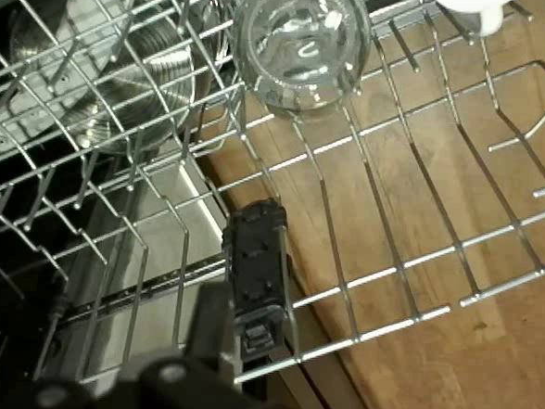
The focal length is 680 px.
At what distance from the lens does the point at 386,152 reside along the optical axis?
1.25 m

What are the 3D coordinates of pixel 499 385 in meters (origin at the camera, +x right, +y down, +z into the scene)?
(0.530, 0.423, 1.553)

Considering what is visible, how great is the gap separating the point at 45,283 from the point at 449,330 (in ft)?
3.45

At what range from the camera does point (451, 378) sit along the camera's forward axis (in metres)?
1.54

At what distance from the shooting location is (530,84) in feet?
3.82

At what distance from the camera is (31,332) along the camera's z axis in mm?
611

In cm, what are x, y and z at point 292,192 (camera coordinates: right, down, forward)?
(3.9, -2.2, 130.1)

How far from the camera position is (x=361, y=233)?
134.5 centimetres

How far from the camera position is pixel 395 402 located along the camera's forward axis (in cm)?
159.3

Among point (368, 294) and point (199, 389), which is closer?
point (199, 389)

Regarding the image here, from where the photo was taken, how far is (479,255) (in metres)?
1.38

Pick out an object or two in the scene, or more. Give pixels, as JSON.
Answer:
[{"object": "glass bottle", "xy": [304, 44]}]

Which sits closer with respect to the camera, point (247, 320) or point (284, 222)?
point (247, 320)

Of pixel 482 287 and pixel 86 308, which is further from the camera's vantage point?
pixel 482 287

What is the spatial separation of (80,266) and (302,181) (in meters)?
0.71

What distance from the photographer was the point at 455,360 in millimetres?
1515

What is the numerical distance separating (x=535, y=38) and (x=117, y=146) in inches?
31.57

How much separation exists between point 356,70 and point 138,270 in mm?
346
